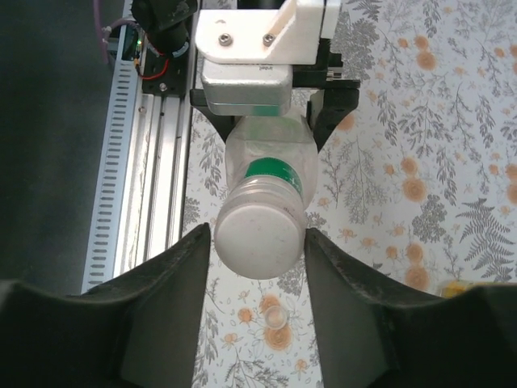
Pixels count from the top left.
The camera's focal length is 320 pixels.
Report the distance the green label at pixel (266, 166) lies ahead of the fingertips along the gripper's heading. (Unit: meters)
Something like 0.037 m.
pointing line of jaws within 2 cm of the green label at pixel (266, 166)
yes
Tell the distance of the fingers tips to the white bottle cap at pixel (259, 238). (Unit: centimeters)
Around 1.5 cm, I'd say.
